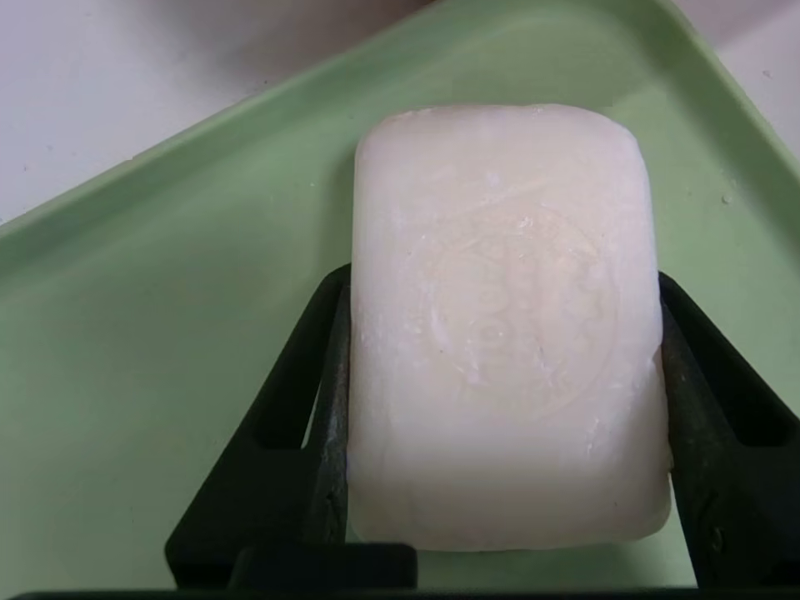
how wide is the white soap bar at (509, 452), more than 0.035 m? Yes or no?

Yes

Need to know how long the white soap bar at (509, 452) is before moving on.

0.086 m

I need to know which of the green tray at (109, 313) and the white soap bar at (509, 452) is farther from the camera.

The green tray

